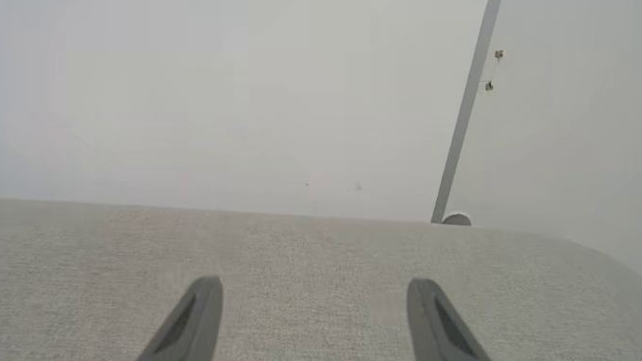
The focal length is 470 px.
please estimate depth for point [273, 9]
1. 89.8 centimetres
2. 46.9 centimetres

2

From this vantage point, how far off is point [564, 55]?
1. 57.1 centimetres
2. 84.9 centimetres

1

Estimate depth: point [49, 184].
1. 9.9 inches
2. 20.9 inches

2

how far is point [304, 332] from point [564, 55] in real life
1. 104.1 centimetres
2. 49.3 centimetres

2

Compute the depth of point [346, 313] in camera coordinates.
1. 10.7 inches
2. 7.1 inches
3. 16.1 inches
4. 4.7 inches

1

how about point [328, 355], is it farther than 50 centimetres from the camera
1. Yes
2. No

2

